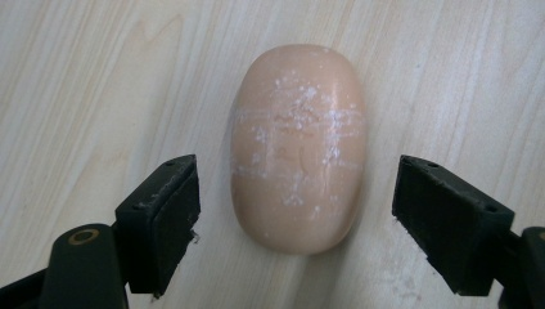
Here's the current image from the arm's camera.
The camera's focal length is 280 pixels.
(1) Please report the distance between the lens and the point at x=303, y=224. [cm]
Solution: 11.2 centimetres
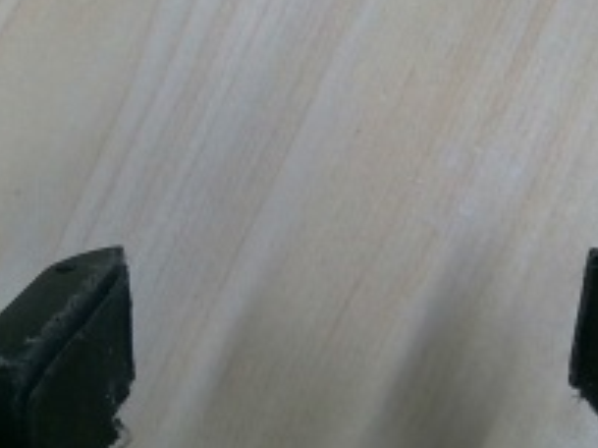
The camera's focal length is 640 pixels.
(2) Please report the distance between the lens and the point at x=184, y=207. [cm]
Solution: 13.8 centimetres
